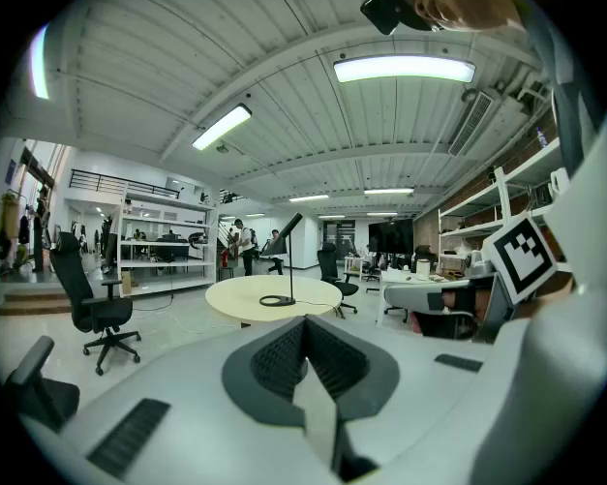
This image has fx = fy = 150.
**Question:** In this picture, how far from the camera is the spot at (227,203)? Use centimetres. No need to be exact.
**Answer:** approximately 626 centimetres

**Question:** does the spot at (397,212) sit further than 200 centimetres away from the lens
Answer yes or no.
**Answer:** yes

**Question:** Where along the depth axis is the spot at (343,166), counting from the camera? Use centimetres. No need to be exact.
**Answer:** approximately 315 centimetres

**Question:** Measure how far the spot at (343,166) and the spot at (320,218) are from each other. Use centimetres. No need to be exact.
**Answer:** approximately 301 centimetres

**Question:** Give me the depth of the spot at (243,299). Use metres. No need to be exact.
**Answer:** approximately 0.86 metres

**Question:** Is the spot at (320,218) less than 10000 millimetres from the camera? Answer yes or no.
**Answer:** yes

